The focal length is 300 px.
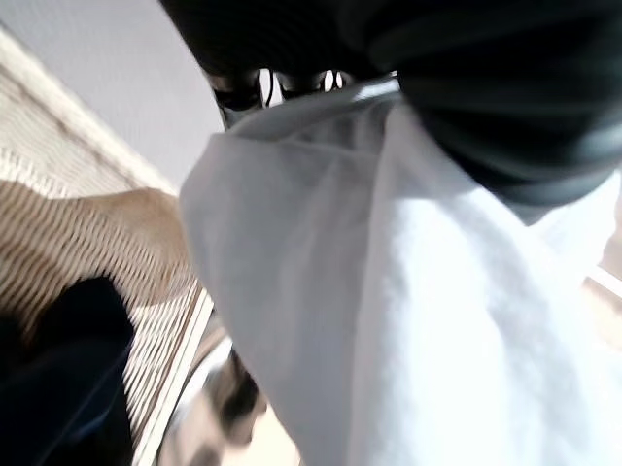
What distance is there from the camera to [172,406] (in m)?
0.261

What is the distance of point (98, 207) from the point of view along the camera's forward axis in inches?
10.23

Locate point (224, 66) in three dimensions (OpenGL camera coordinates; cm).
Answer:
(-2.3, 4.5, -7.4)

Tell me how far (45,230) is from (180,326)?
13.0cm

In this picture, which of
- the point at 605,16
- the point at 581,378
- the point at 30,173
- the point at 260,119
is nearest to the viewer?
the point at 605,16

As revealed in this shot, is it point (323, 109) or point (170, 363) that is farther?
point (170, 363)

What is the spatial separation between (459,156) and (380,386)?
0.179 ft

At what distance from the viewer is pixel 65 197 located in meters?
0.242

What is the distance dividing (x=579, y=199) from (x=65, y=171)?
31.3 cm

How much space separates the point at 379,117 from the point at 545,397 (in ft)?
0.247

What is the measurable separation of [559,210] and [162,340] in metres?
0.301

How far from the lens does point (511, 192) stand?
65 millimetres

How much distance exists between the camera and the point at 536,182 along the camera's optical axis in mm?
61

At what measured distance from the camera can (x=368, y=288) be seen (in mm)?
72

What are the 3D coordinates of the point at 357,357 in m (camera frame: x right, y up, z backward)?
(0.010, -0.028, -0.079)

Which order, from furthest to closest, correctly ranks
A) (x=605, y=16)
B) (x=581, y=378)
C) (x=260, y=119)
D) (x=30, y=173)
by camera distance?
1. (x=30, y=173)
2. (x=260, y=119)
3. (x=581, y=378)
4. (x=605, y=16)

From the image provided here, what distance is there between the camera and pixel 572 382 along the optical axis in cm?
6.2

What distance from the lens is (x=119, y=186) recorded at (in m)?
0.270

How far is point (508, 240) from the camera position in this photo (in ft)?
0.218

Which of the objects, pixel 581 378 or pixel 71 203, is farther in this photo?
pixel 71 203

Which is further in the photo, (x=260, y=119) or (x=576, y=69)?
(x=260, y=119)

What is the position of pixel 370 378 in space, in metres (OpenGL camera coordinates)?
(0.013, -0.030, -0.073)
